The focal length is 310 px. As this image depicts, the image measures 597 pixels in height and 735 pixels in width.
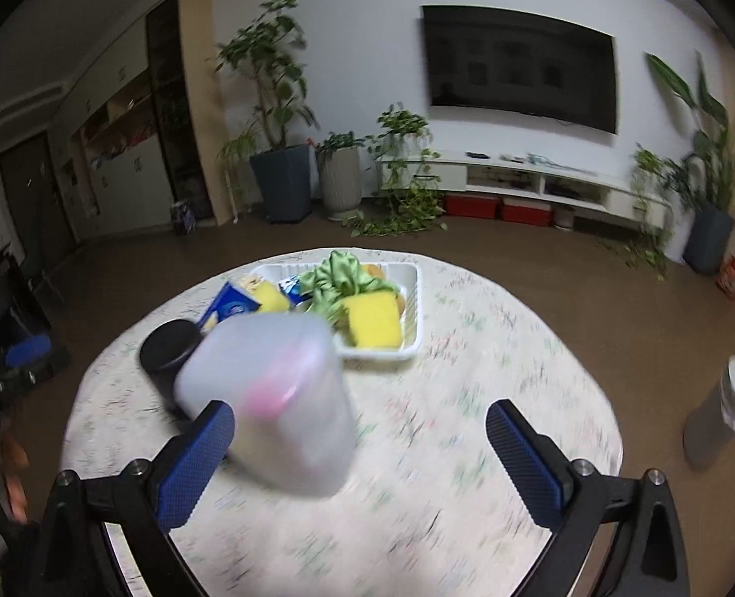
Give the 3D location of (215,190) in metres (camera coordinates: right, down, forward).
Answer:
(-1.229, -0.899, 2.178)

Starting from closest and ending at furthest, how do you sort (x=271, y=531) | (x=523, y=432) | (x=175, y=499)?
1. (x=175, y=499)
2. (x=523, y=432)
3. (x=271, y=531)

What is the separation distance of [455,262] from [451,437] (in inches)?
50.29

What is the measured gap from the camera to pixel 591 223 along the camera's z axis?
5.719 feet

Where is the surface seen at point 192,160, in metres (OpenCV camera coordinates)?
(-1.424, -1.158, 2.038)

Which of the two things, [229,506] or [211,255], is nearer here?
[229,506]

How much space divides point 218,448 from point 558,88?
2270mm

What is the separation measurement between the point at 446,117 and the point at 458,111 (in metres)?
0.091

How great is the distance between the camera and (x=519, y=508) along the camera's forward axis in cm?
18.1

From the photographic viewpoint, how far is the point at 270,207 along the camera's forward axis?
2.020 meters

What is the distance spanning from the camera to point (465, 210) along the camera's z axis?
6.097ft

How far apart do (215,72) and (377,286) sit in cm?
266.9

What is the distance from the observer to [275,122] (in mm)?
1830

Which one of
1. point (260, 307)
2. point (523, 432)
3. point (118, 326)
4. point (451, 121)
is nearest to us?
point (523, 432)

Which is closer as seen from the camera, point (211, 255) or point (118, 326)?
point (118, 326)

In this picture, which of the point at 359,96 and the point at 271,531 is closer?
the point at 271,531

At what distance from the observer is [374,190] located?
2.008 meters

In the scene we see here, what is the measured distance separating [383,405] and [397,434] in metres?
0.036

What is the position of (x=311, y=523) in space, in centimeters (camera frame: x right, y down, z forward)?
(-4.4, 17.7, 19.1)

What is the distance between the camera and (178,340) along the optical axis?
0.218 meters

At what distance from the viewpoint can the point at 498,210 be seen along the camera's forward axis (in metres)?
1.854

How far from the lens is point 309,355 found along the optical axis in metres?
0.180

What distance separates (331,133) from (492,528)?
7.249 feet
